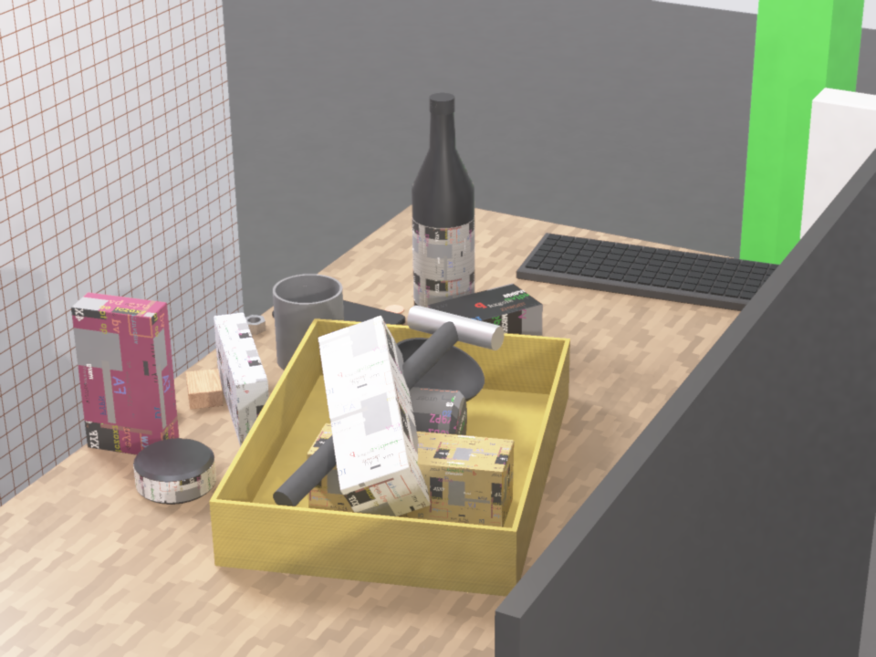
[request] i need the depth for the bottle located at (443, 214)
I need it in feet.
[reply] approximately 6.8 feet
[request] Measure how far the block located at (204, 389) and the box located at (125, 371) are from each other. I need it in feet.
[reply] approximately 0.5 feet
[request] i need the depth for the spot at pixel (733, 116)
I need it in feet.
[reply] approximately 17.6 feet
[request] What distance is the keyboard located at (645, 271) from the camera at? I need it in feet.
[reply] approximately 7.5 feet
[request] Of the box located at (125, 371) and the spot at pixel (763, 213), which has the smaller depth?
[reply] the box located at (125, 371)
[request] How far away does the spot at pixel (135, 349) sit from the point where this was shot? I need it in feet.
[reply] approximately 6.1 feet
